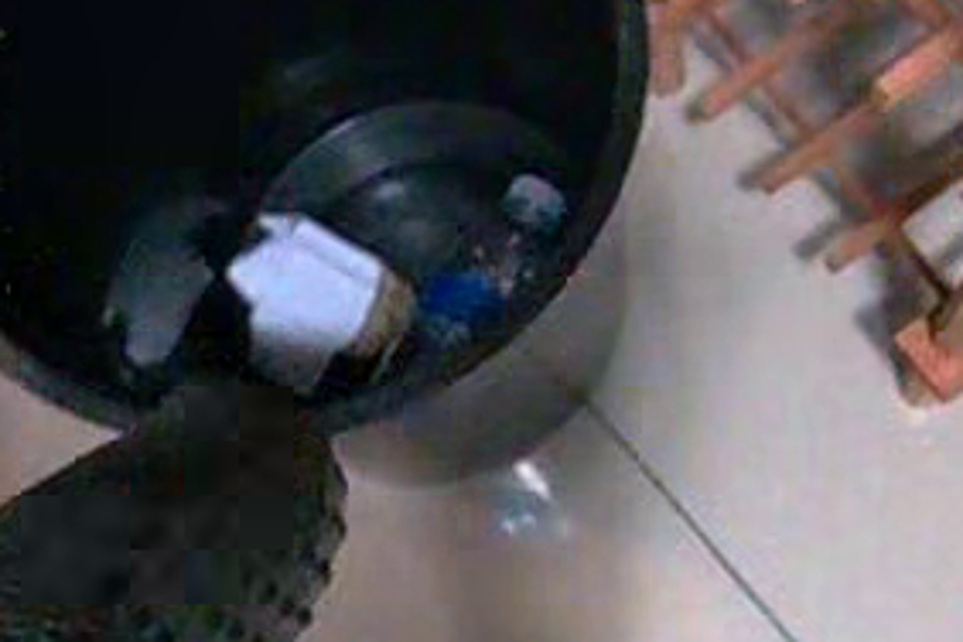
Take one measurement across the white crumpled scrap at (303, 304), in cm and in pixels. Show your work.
Physical size ≈ 8.7 cm
Edge pixels: (233, 258), (381, 356)
Size in pixels = √((381 − 233)² + (356 − 258)²) = 178 px
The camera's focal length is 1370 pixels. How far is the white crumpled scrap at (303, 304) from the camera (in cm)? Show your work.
Distance = focal length × physical size / size in pixels = 1370 × 8.7 / 178 = 67.0 cm
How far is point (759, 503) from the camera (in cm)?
65.8
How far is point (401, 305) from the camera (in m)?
0.677
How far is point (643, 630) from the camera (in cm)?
64.7
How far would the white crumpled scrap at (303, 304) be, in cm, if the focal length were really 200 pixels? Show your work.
Distance = focal length × physical size / size in pixels = 200 × 8.7 / 178 = 9.8 cm
